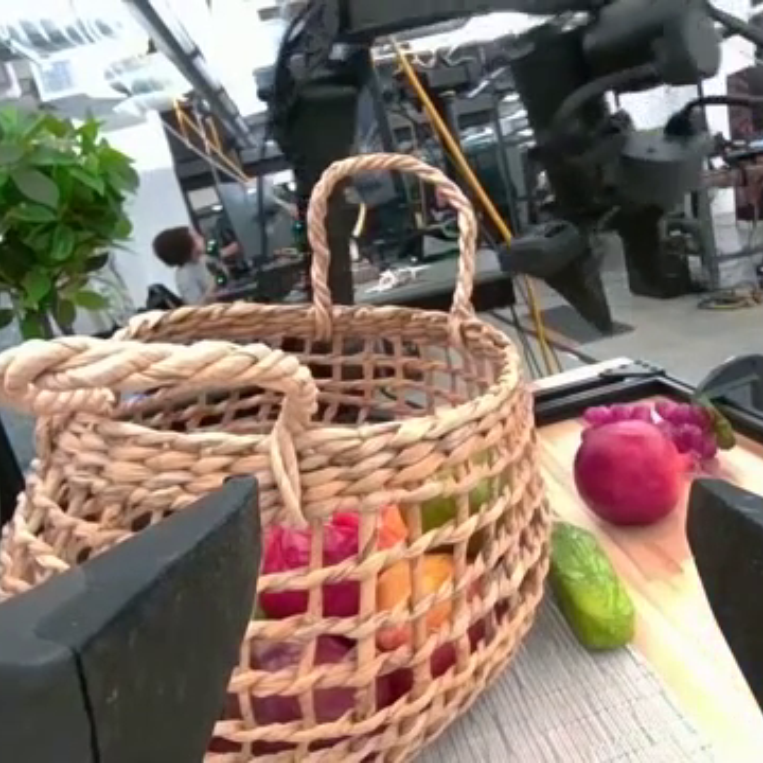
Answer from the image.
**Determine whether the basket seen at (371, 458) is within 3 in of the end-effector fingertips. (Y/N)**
N

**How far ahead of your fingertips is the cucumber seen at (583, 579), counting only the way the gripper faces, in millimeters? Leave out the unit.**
244

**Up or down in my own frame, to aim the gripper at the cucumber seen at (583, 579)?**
down

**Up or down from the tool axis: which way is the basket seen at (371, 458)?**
down

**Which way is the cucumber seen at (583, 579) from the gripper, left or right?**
right

